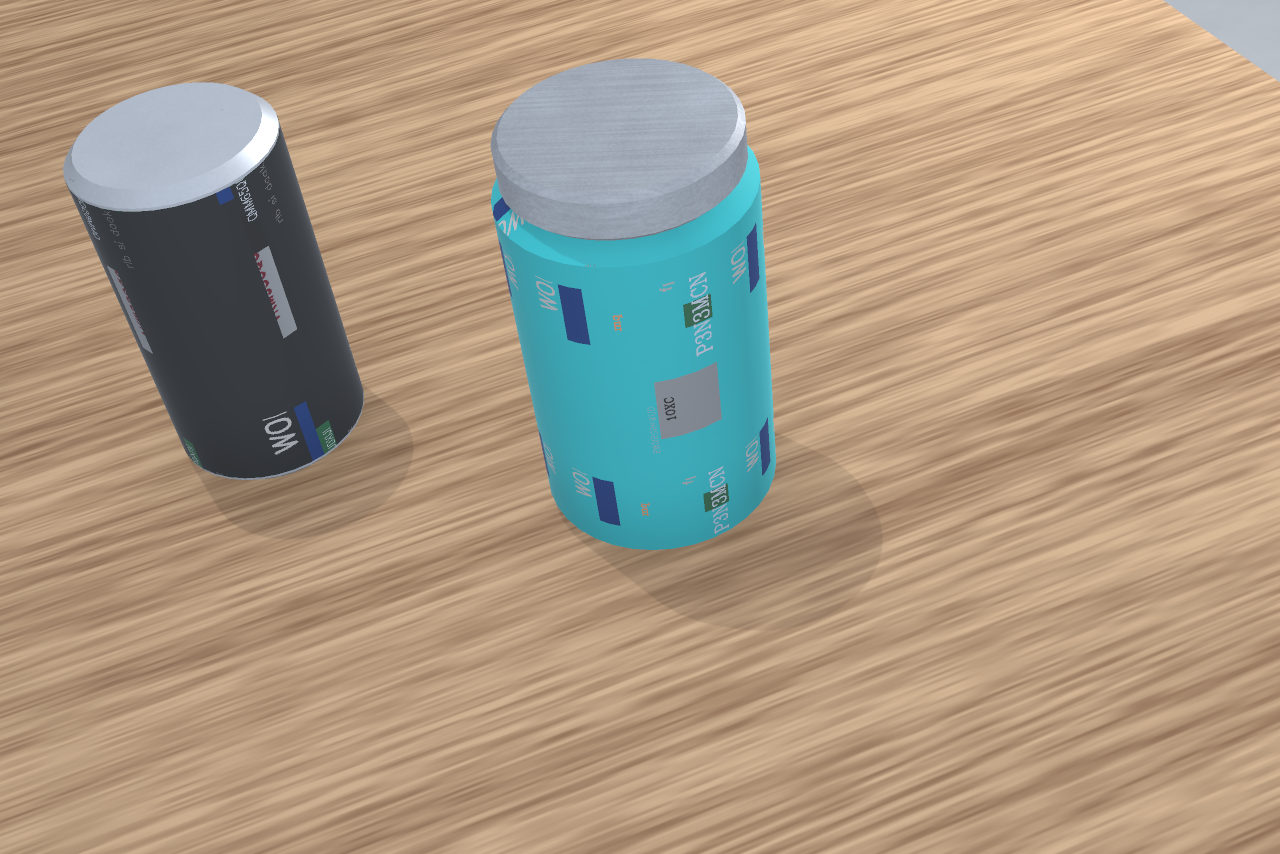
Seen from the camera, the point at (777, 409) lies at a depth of 51.6 cm.
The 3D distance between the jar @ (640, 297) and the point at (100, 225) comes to 16.9 cm.
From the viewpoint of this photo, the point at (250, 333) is 47.0 cm away.
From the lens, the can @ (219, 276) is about 45.3 cm away.
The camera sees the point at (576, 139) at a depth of 39.8 cm.
